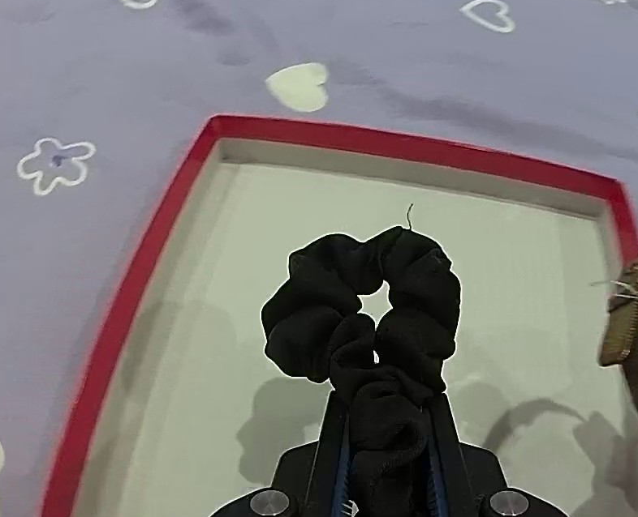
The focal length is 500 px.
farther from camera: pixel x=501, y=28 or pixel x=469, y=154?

I think pixel x=501, y=28.

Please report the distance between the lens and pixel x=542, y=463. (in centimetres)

That's 16.6 cm.

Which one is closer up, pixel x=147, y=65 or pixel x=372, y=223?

Closer: pixel x=372, y=223

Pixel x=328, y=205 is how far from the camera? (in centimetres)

Estimated at 23.8 cm.

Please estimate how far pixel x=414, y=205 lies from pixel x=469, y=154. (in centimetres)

Around 3.7 cm, point to point.

